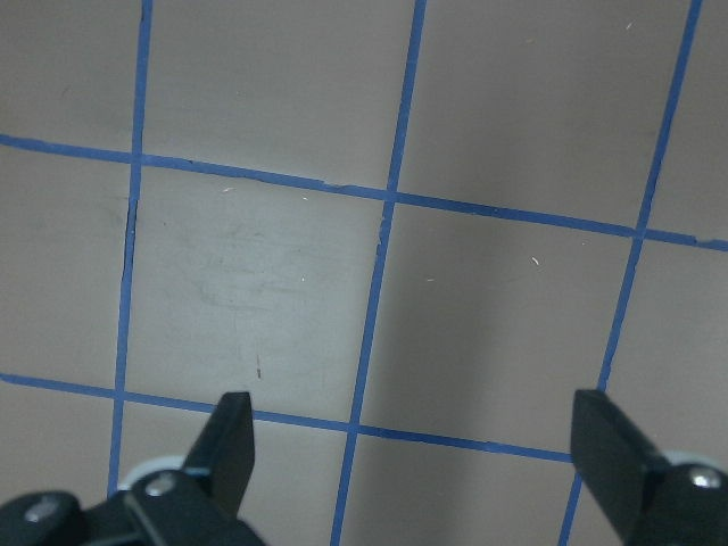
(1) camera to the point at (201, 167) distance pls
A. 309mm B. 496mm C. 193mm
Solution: B
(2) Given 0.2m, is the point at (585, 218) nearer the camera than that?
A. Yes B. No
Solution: B
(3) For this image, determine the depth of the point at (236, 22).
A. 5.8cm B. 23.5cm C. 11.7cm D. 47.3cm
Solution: D
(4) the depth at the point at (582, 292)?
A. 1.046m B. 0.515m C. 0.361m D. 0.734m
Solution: B
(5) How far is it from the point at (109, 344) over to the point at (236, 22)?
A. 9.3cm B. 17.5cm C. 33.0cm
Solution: C
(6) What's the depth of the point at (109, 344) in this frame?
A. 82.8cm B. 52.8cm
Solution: B
